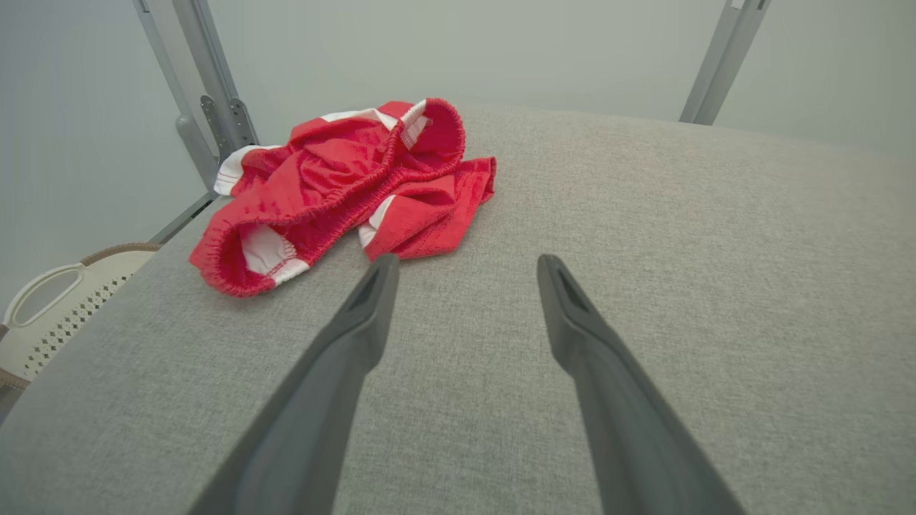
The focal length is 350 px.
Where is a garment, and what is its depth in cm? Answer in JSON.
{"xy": [367, 170], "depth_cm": 24.6}
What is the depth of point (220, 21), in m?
0.69
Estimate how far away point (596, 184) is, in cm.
28.1
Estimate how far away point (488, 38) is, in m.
0.66
